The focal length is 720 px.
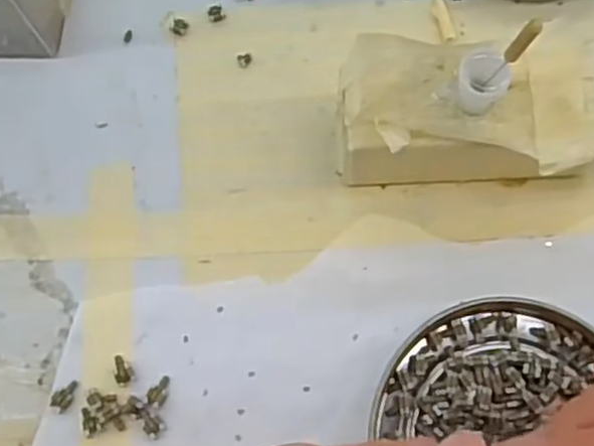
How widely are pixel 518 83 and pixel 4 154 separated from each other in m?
0.171

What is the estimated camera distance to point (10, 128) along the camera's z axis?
9.98 inches

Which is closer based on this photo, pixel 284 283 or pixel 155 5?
pixel 284 283

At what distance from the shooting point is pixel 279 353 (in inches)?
8.89

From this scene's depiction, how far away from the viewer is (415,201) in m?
0.234

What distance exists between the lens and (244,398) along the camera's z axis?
0.223m

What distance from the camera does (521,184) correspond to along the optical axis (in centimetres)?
23.3

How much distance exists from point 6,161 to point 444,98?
0.149m

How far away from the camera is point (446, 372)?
215 millimetres

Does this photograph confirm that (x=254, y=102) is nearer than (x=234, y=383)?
No

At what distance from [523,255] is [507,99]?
0.166 ft

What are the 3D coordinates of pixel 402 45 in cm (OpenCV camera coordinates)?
(3.1, -5.3, 20.9)

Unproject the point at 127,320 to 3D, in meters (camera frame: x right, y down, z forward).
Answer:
(-0.052, 0.029, 0.231)

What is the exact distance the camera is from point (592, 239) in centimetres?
22.6

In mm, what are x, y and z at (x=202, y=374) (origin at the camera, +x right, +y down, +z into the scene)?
(-28, 44, 225)

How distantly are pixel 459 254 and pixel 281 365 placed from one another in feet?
0.212

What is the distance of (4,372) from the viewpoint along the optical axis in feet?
0.755

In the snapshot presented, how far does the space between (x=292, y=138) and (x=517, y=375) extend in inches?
3.99

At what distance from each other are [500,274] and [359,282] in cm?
4.4

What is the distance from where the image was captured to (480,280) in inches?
8.91

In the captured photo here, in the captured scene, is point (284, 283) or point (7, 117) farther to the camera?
point (7, 117)
